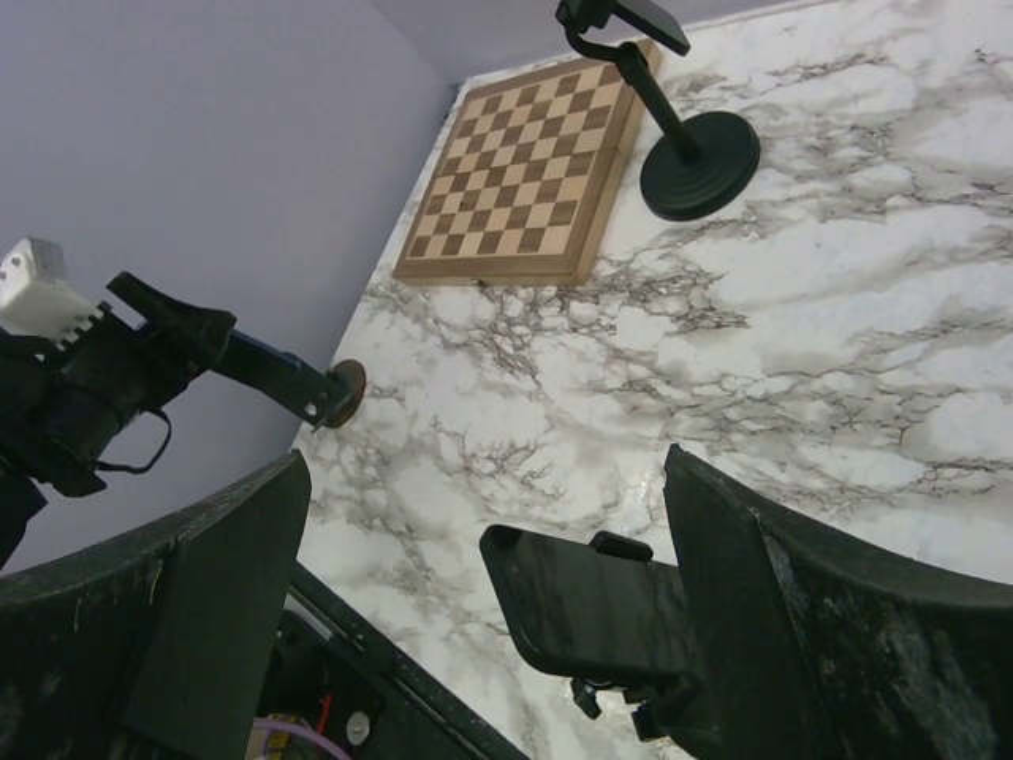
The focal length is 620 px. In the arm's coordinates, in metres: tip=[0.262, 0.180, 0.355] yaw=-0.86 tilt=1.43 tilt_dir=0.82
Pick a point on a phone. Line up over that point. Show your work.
Phone: pixel (592, 616)
Spot straight below the gripper: (825, 629)
Offset right in the image ≈ -0.039 m
Offset up in the image ≈ -0.016 m (measured in the arm's xy plane; from this camera angle, the point appears above the landing spot)
Image right, in the arm's axes = (cos(yaw), sin(yaw)) = (cos(-0.86), sin(-0.86)) = (0.652, -0.758)
Image up, in the arm's axes = (-sin(yaw), cos(yaw)) = (0.758, 0.652)
Move = offset right · image right + offset up · image up = -0.039 · (0.652, -0.758) + (-0.016) · (0.758, 0.652) = (-0.038, 0.019) m
Goal = tip + move = (0.262, 0.180) + (-0.038, 0.019) = (0.224, 0.199) m
Length of the move = √((-0.038)² + 0.019²) = 0.042 m
Lined up before moving (within 0.02 m)? 0.042 ≥ 0.02, so no
